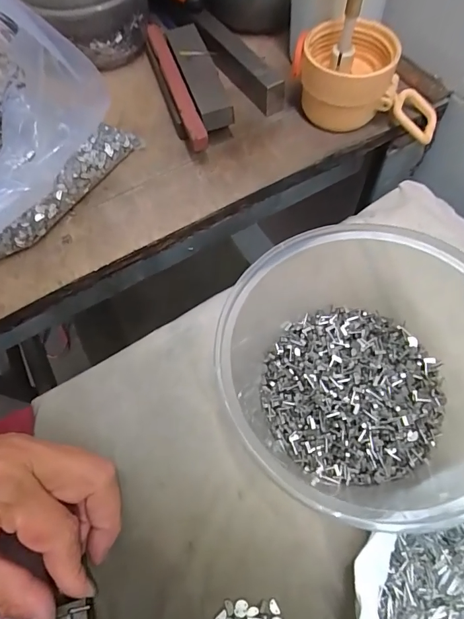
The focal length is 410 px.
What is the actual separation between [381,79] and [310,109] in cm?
5.3

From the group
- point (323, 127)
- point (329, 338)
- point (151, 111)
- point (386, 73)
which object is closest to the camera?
point (329, 338)

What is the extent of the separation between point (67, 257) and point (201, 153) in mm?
124

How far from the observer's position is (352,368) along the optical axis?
229mm

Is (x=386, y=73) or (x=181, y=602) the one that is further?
(x=386, y=73)

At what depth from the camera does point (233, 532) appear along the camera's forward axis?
0.702 feet

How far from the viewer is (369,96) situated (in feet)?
0.91

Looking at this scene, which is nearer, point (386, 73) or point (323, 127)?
point (386, 73)

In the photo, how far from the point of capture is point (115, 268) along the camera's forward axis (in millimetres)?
276

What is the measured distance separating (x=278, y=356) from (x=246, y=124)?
0.19 m

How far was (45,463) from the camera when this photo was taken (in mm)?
196

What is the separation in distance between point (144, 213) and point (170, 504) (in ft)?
0.62

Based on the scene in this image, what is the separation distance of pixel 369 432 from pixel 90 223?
0.745 ft

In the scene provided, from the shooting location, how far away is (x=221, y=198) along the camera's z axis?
0.939 ft

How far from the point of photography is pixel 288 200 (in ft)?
1.12

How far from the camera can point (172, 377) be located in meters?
0.26

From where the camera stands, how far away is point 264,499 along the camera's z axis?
8.63 inches

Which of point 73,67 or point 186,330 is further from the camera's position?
point 186,330

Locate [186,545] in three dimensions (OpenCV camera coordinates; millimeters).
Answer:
(-24, 124, 213)

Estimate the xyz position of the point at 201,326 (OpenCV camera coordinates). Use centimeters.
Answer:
(-2.1, 1.1, 27.7)

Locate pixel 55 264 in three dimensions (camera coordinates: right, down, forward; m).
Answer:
(-0.119, -0.030, 0.272)

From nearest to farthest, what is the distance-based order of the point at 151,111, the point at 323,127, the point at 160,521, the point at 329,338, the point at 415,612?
1. the point at 415,612
2. the point at 160,521
3. the point at 329,338
4. the point at 323,127
5. the point at 151,111

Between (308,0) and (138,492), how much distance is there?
36.0 centimetres
